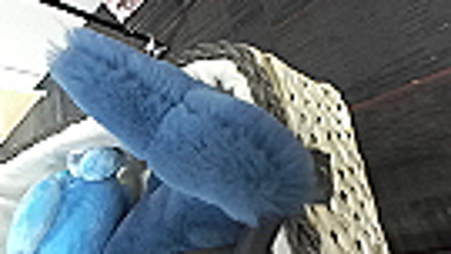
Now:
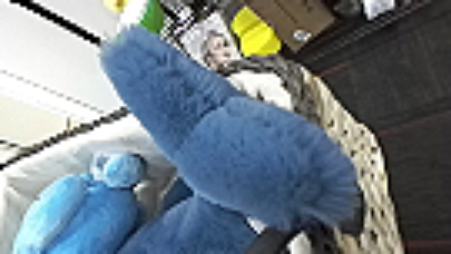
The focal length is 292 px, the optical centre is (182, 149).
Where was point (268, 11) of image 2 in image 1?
out of view
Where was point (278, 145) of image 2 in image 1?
moved
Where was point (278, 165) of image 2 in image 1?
moved
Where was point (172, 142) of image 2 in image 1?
moved
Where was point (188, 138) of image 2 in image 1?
moved
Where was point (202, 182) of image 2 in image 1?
moved
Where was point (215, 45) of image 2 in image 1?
out of view
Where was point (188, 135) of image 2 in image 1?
moved
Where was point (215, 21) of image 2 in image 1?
out of view
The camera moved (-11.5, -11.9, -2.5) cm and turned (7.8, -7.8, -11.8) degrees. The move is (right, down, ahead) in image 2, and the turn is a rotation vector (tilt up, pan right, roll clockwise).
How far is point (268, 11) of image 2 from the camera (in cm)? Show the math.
In image 1: out of view, so can't triangulate
Depth ≈ 78.5 cm
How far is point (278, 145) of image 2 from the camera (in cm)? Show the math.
In image 1: it moved, so can't triangulate
Depth ≈ 10.7 cm
